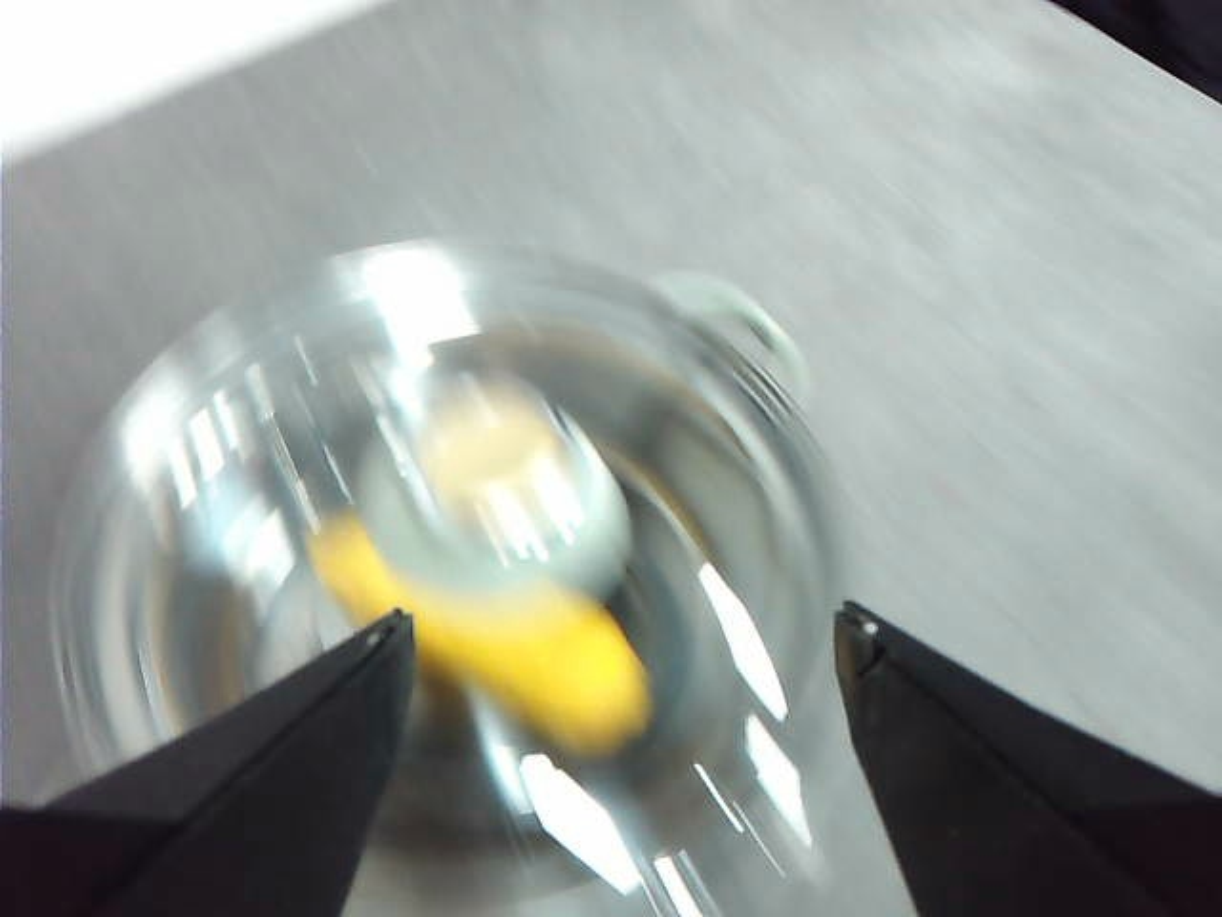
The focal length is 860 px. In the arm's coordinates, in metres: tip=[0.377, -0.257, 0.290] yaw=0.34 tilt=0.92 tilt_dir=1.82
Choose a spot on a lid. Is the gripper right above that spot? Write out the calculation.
Lid: at (447, 396)
Where the gripper would land: (568, 827)
Error right in the picture: about -0.040 m
Error up in the picture: about 0.095 m
Picture right, in the arm's axes = (cos(yaw), sin(yaw)) = (cos(0.34), sin(0.34)) = (0.943, 0.333)
Picture up, in the arm's axes = (-sin(yaw), cos(yaw)) = (-0.333, 0.943)
Move = error right * picture right + error up * picture up = -0.040 * (0.943, 0.333) + 0.095 * (-0.333, 0.943) = (-0.069, 0.076) m
New position = tip + move = (0.377, -0.257) + (-0.069, 0.076) = (0.308, -0.181) m
Distance to move = sqrt((-0.069)^2 + 0.076^2) = 0.103 m
Lined up (within 0.02 m)? 0.103 >= 0.02, so no
